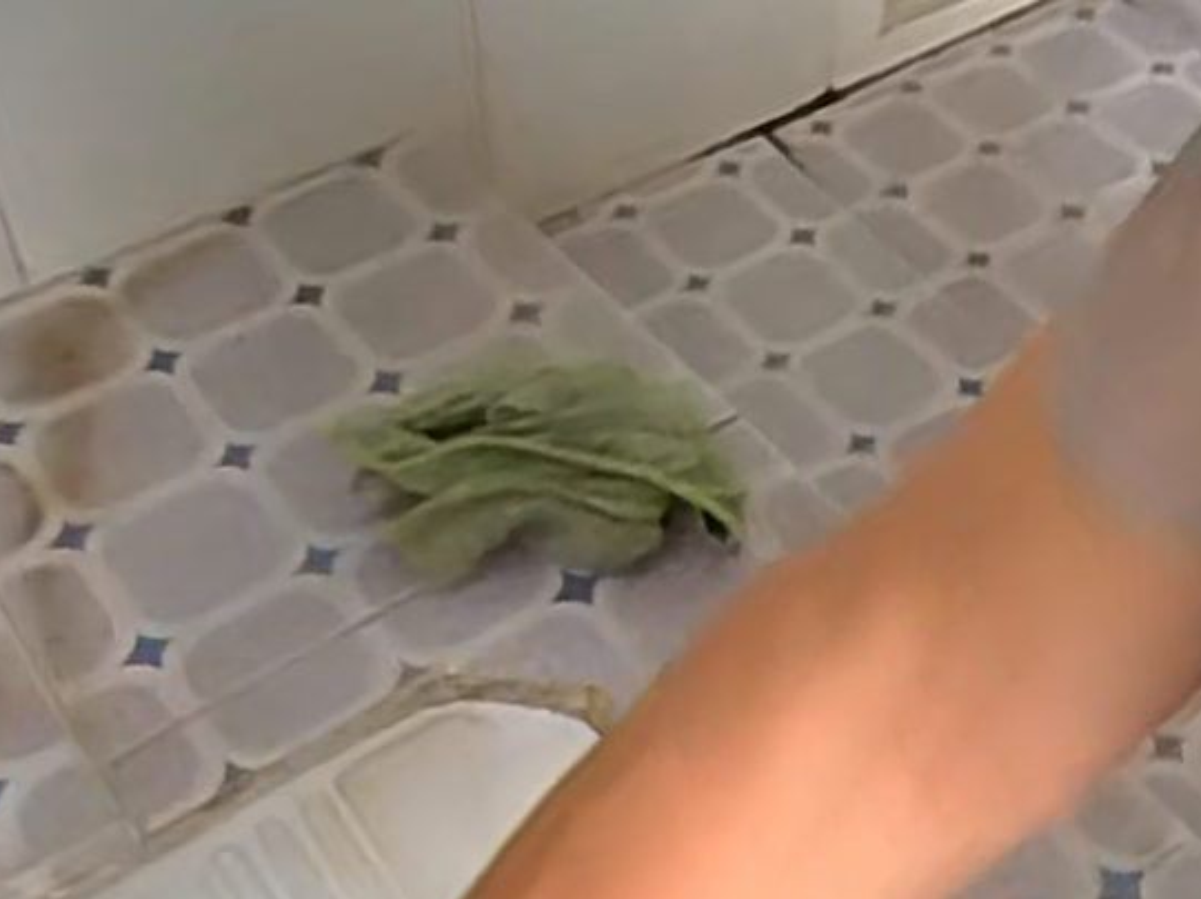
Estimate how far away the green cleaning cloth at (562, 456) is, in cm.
69.7
